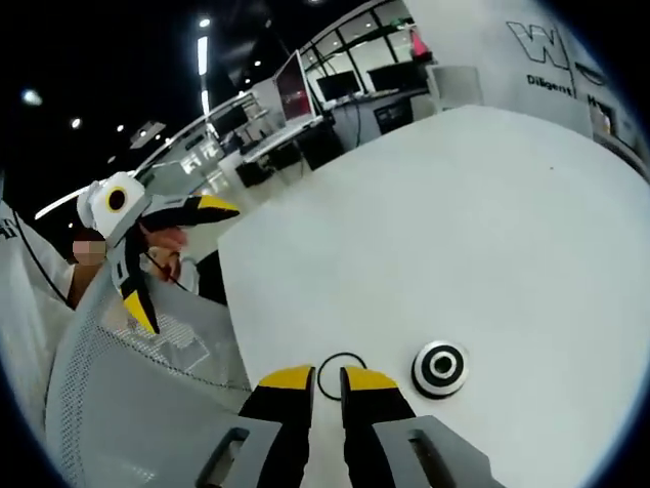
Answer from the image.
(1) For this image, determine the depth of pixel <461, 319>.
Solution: about 15.1 cm
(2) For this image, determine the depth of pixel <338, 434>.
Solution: about 11.8 cm
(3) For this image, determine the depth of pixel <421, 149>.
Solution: about 43.3 cm
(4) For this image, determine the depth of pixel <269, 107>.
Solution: about 397.1 cm
